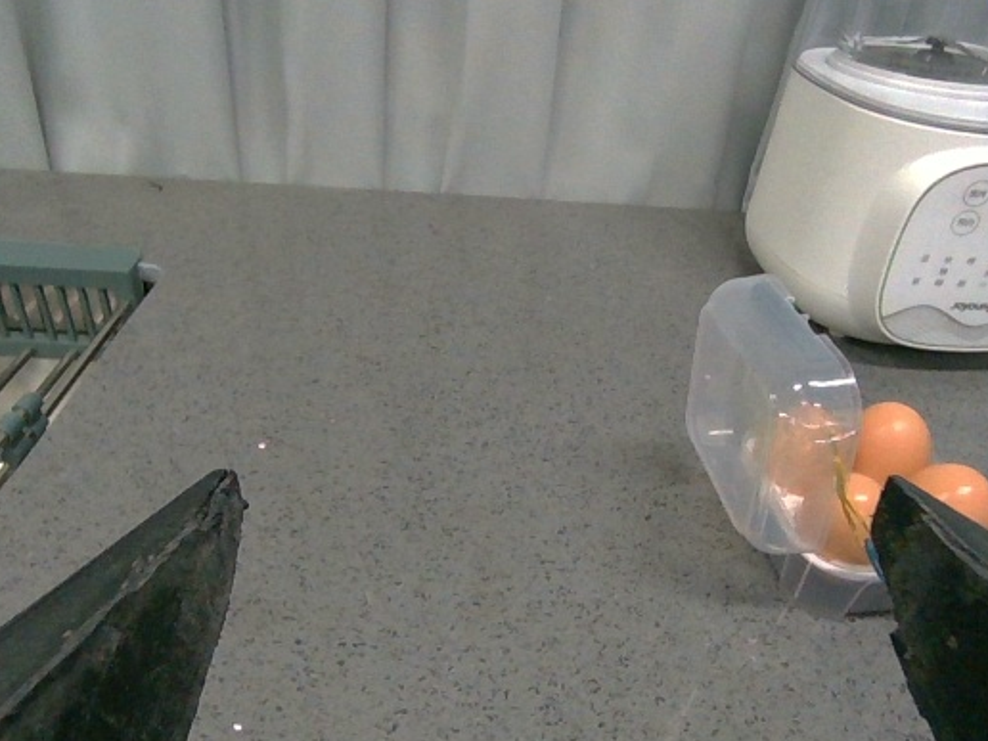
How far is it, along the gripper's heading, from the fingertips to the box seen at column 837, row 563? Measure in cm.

roughly 16.5 cm

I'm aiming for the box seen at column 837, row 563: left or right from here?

right

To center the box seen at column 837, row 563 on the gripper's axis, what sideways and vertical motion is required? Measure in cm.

right by 14.7 cm, then down by 17.9 cm

